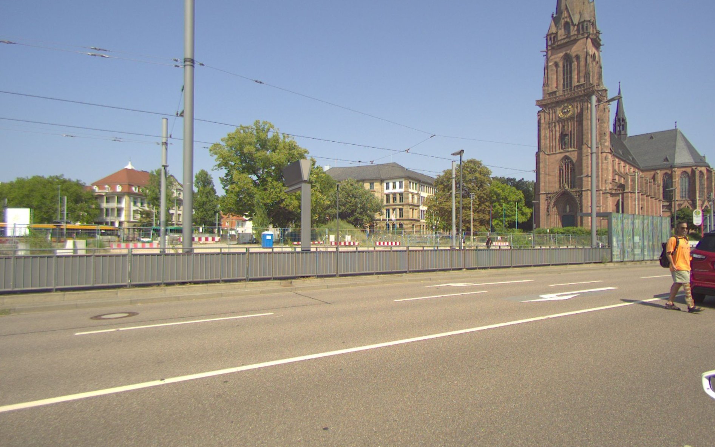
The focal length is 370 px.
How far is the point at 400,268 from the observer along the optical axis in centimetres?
1372

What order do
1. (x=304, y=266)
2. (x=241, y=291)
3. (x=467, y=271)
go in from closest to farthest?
1. (x=241, y=291)
2. (x=304, y=266)
3. (x=467, y=271)

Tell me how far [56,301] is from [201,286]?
9.69 feet

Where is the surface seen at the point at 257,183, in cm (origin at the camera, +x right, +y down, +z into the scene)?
(-1833, -709, 6812)

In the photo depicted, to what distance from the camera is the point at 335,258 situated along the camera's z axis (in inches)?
470

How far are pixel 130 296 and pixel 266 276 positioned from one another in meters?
3.43

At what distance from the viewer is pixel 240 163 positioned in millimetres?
63539

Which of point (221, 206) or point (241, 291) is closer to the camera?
point (241, 291)

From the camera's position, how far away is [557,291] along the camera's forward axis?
950 centimetres

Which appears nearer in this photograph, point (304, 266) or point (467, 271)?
point (304, 266)

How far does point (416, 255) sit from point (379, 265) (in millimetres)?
1682

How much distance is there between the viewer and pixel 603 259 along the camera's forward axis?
65.4ft

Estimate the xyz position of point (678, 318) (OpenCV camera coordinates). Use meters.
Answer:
(5.64, 1.60, 6.48)

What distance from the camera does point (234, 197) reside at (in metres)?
60.7

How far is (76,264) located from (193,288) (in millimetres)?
2548

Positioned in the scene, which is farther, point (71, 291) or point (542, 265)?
point (542, 265)

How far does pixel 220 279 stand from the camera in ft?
33.3

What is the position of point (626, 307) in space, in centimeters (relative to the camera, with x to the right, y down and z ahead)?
(520, 156, 714)

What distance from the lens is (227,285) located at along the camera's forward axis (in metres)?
10.1

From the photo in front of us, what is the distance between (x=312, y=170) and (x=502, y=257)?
58.7 metres

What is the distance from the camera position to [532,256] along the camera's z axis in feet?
56.4

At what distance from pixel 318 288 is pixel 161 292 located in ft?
13.0

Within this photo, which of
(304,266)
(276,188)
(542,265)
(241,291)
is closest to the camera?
(241,291)
